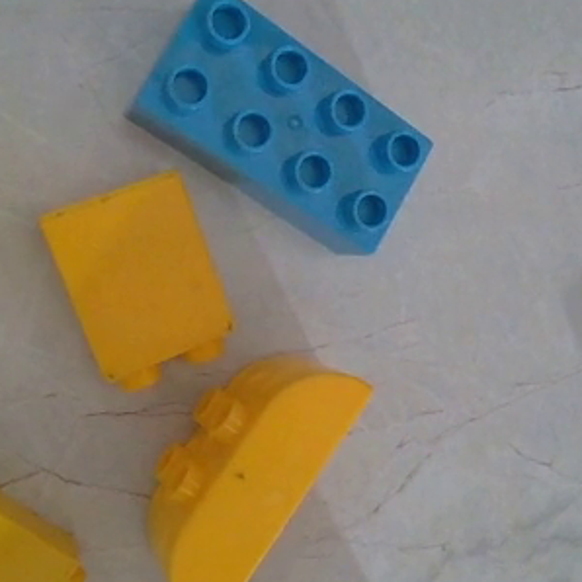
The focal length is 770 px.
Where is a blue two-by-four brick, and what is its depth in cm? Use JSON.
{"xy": [280, 141], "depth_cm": 16.9}
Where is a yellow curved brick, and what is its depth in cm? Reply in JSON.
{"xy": [245, 481], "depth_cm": 15.9}
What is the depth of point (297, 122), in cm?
17.0
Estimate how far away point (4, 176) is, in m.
0.17
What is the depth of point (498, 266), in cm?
21.2
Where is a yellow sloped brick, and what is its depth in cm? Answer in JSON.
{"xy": [137, 272], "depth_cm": 16.5}
